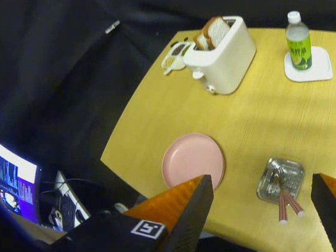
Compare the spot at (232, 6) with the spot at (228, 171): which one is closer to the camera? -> The spot at (228, 171).
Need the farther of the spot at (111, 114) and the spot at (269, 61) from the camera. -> The spot at (111, 114).
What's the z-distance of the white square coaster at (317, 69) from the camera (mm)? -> 419 millimetres.
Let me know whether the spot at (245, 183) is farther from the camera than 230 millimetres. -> Yes.
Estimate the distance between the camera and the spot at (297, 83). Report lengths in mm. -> 456 millimetres.
